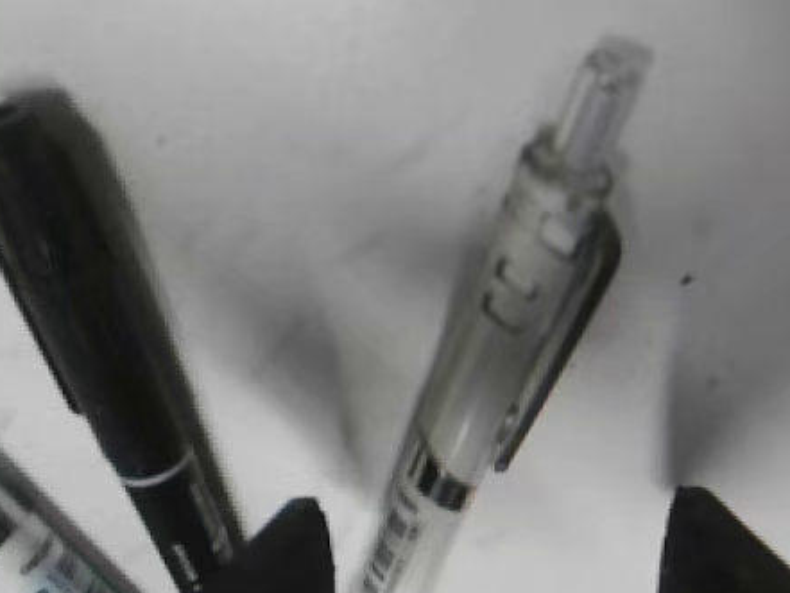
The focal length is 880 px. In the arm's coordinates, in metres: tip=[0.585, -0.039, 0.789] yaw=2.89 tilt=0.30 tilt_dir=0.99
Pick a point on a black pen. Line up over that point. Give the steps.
Black pen: pixel (103, 341)
Spot straight below the gripper: (508, 481)
Offset right in the picture ≈ -0.050 m
Offset up in the picture ≈ 0.030 m
Picture right, in the arm's axes = (cos(yaw), sin(yaw)) = (cos(2.89), sin(2.89)) = (-0.969, 0.249)
Picture up, in the arm's axes = (-sin(yaw), cos(yaw)) = (-0.249, -0.969)
Move = offset right × picture right + offset up × picture up = -0.050 × (-0.969, 0.249) + 0.030 × (-0.249, -0.969) = (0.041, -0.042) m
Goal = tip + move = (0.585, -0.039) + (0.041, -0.042) = (0.626, -0.081) m
Length of the move = √(0.041² + (-0.042)²) = 0.059 m
Already lined up (within 0.02 m)? 0.059 ≥ 0.02, so no
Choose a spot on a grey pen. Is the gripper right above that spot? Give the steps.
Grey pen: pixel (470, 412)
Spot straight below the gripper: (508, 481)
Offset right in the picture ≈ -0.005 m
Offset up in the picture ≈ 0.022 m
Picture right, in the arm's axes = (cos(yaw), sin(yaw)) = (cos(2.89), sin(2.89)) = (-0.969, 0.249)
Picture up, in the arm's axes = (-sin(yaw), cos(yaw)) = (-0.249, -0.969)
Move = offset right × picture right + offset up × picture up = -0.005 × (-0.969, 0.249) + 0.022 × (-0.249, -0.969) = (-0.001, -0.023) m
Goal = tip + move = (0.585, -0.039) + (-0.001, -0.023) = (0.584, -0.062) m
Length of the move = √((-0.001)² + (-0.023)²) = 0.023 m
Lined up (within 0.02 m)? 0.023 ≥ 0.02, so no
